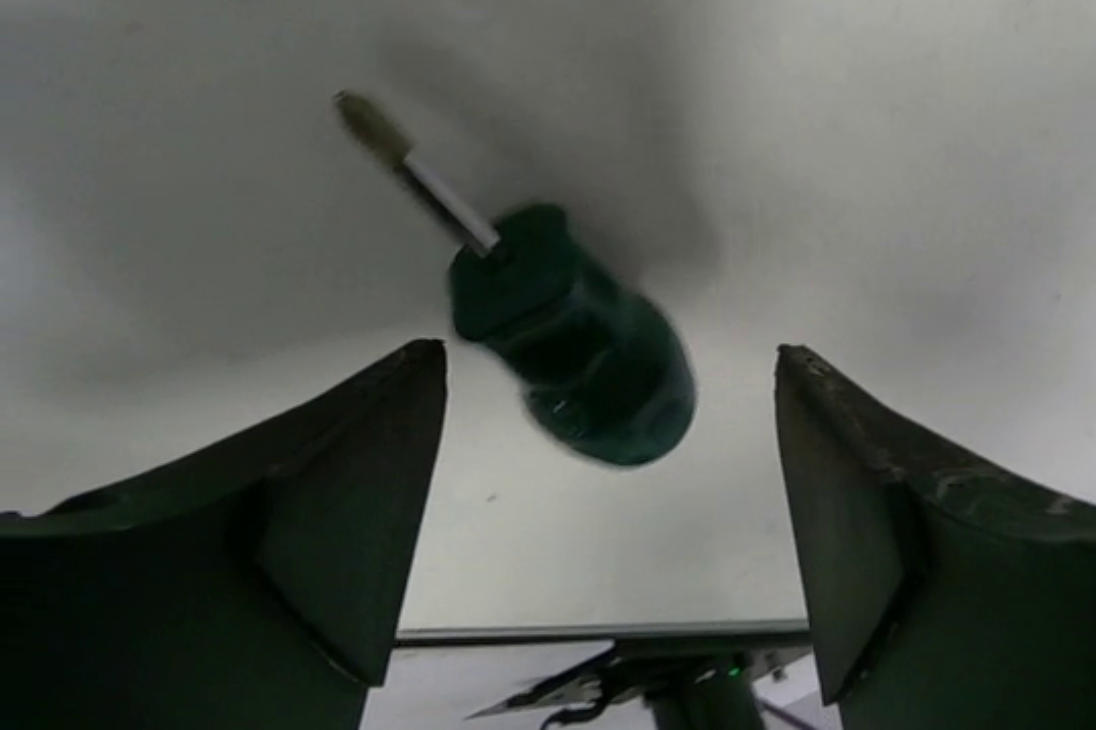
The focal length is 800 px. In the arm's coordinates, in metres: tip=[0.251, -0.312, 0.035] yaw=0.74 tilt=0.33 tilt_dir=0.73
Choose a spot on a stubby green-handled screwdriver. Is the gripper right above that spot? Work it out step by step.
Stubby green-handled screwdriver: pixel (598, 358)
Going straight down, the gripper lands at: (606, 359)
Gap right in the picture ≈ -0.002 m
Gap up in the picture ≈ 0.005 m
Picture right, in the arm's axes = (cos(yaw), sin(yaw)) = (cos(0.74), sin(0.74)) = (0.738, 0.674)
Picture up, in the arm's axes = (-sin(yaw), cos(yaw)) = (-0.674, 0.738)
Move = gap right × picture right + gap up × picture up = -0.002 × (0.738, 0.674) + 0.005 × (-0.674, 0.738) = (-0.005, 0.002) m
New position = tip + move = (0.251, -0.312) + (-0.005, 0.002) = (0.246, -0.310) m
Distance to move = √((-0.005)² + 0.002²) = 0.005 m
Lined up (within 0.02 m)? 0.005 < 0.02, so yes
